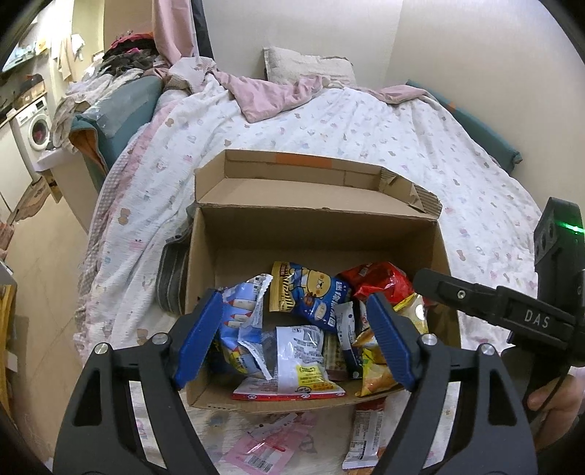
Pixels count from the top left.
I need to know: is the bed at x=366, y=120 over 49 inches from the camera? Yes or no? no
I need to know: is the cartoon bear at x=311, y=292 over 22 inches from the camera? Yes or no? no
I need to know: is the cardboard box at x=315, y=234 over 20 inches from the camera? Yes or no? no
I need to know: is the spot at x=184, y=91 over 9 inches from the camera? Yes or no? yes
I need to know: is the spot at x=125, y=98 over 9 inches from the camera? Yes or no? yes
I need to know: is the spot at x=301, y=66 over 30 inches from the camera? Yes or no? yes
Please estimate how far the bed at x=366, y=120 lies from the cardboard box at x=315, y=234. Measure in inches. ~24.7 inches
